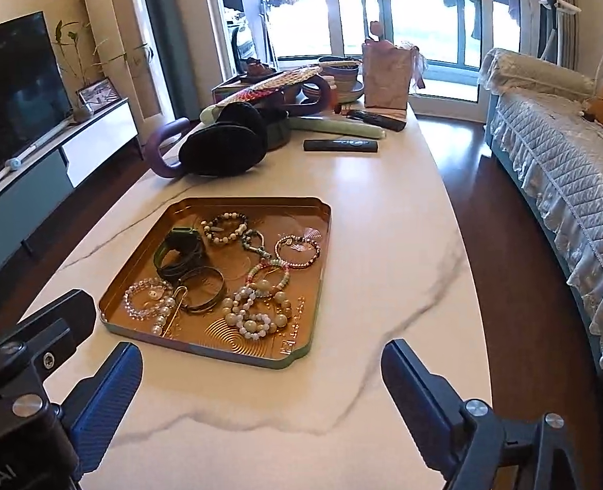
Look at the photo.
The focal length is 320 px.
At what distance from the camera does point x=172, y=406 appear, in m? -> The camera is 0.243 m from point x=172, y=406.
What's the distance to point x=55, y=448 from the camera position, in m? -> Close to 0.040 m.
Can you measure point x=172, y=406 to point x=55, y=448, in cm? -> roughly 23.7 cm
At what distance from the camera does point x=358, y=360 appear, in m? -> About 0.275 m.
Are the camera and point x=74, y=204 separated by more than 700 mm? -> yep
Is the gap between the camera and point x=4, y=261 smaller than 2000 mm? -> yep
